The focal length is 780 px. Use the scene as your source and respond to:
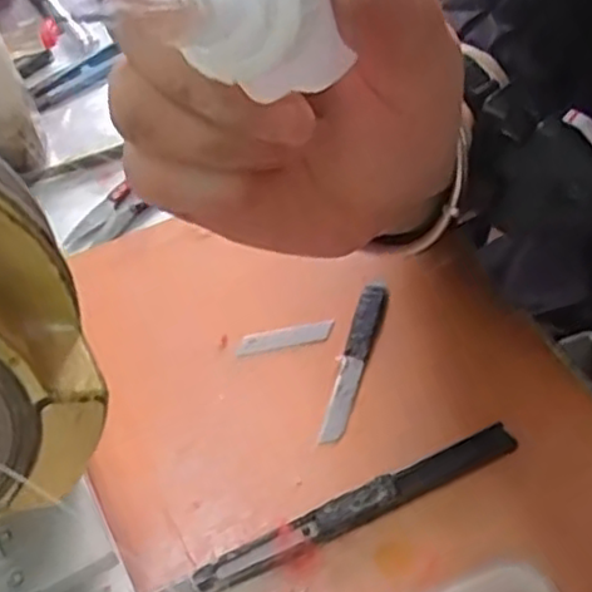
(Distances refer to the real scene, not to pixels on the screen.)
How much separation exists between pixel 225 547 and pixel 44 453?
0.412 ft

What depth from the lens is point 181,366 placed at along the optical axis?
33.1 cm

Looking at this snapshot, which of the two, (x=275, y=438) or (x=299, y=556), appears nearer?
(x=299, y=556)

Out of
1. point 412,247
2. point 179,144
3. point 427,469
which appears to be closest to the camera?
point 179,144

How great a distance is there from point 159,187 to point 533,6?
174 mm

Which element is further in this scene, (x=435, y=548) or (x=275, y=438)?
(x=275, y=438)

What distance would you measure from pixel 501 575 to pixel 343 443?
0.07 meters

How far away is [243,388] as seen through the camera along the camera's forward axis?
32.0cm

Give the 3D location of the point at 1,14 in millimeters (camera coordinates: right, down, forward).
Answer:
(-192, -183, 517)

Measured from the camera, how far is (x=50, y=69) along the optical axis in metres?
0.47

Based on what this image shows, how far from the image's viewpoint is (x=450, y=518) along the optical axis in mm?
278

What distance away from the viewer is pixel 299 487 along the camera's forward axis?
0.29m

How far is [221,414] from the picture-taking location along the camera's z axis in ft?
1.03

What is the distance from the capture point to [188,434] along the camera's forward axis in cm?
30.9

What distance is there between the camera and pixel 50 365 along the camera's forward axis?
0.17 metres

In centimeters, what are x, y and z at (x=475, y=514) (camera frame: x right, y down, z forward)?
(6.5, 7.8, 27.8)

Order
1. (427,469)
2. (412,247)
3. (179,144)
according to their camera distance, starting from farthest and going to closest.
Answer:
(427,469), (412,247), (179,144)

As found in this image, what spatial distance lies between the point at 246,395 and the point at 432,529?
9.1 centimetres

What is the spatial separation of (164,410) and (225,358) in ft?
0.11

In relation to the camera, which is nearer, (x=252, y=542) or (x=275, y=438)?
(x=252, y=542)

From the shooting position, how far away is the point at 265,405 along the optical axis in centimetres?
31.4

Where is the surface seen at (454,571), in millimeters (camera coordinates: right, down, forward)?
(55, 95, 266)

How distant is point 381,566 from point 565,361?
114 millimetres
